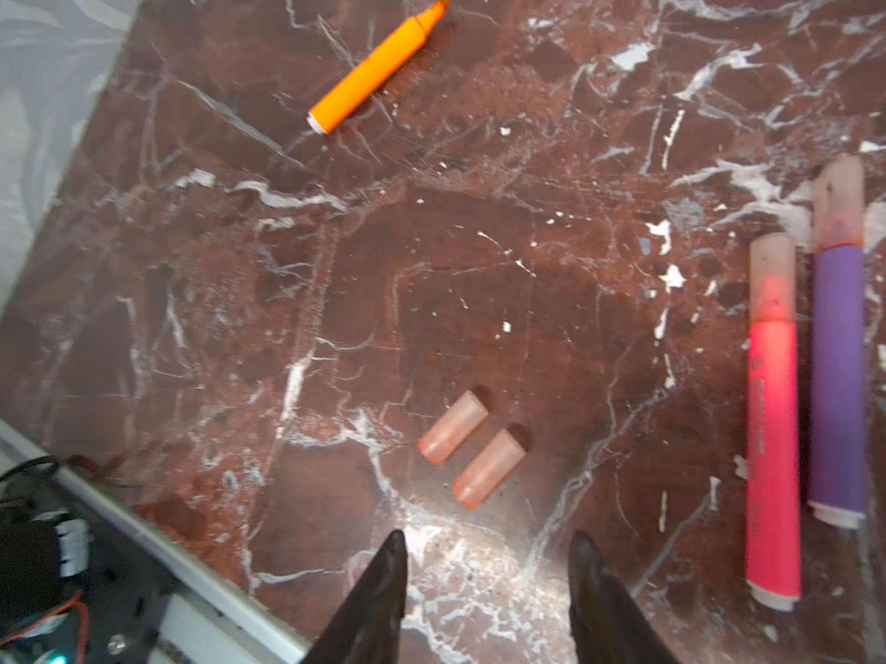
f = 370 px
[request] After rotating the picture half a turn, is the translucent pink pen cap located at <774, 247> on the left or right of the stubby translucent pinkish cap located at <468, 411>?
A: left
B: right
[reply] A: left
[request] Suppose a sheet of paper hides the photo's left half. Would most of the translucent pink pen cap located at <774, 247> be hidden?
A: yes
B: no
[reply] B: no
